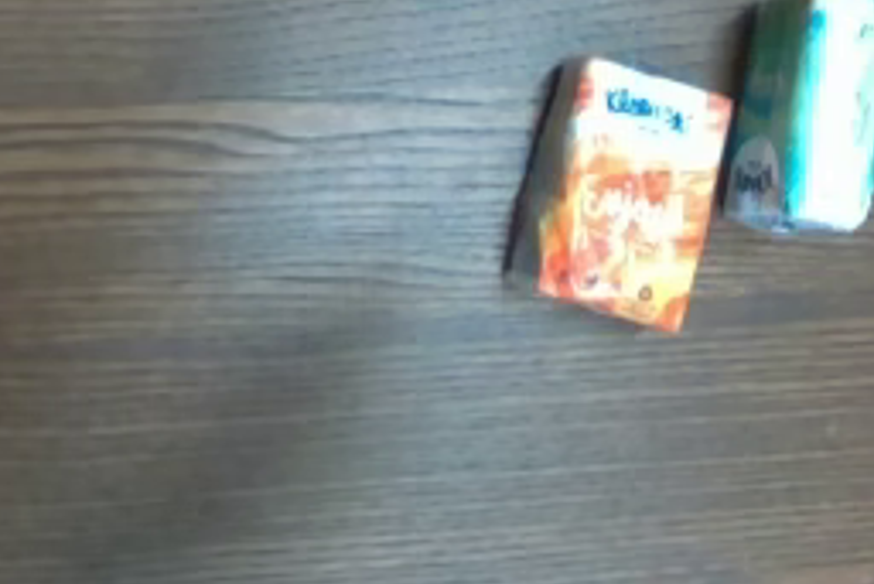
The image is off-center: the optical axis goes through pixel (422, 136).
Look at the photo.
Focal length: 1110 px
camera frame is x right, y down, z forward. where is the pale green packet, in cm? (11.3, 0.0, 32.4)
